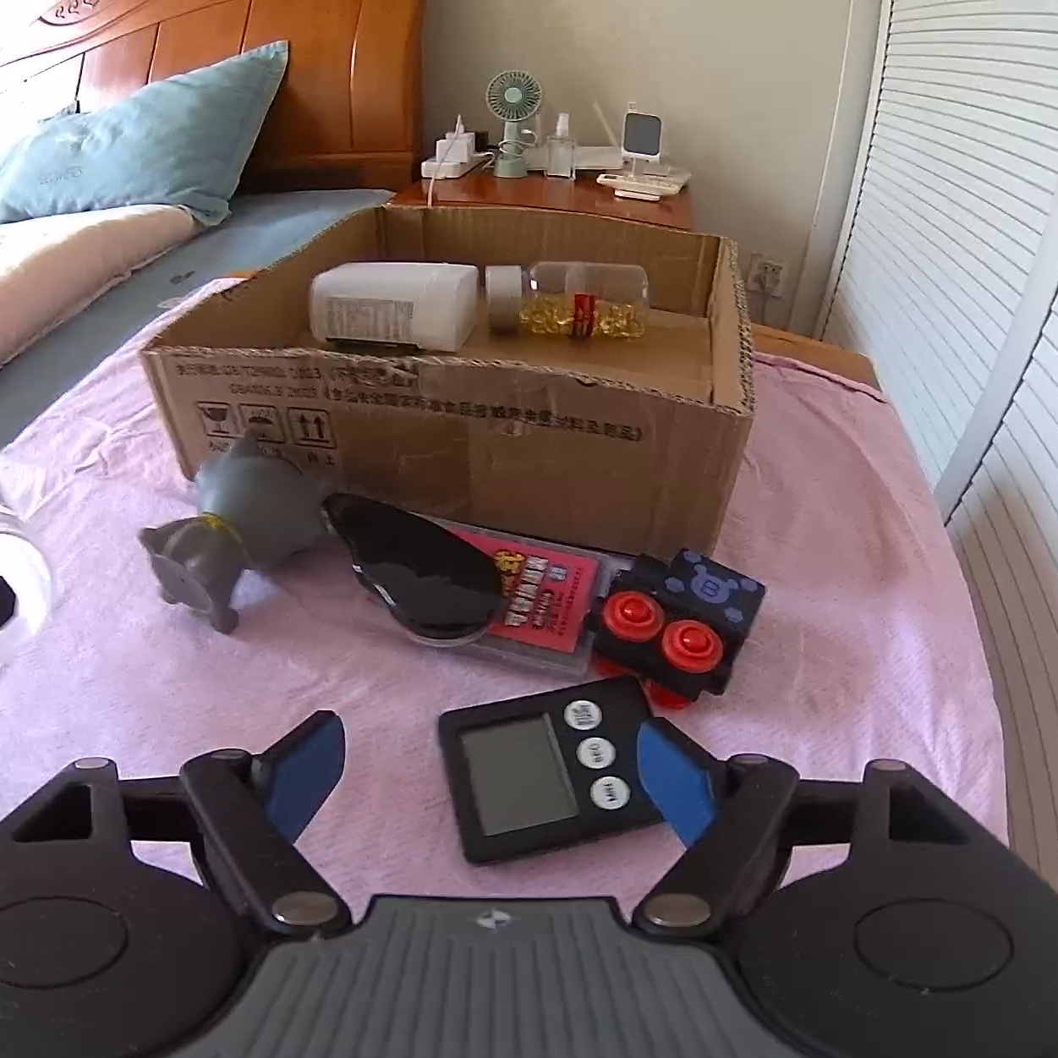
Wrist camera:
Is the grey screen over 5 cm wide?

No

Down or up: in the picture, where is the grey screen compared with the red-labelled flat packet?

Down

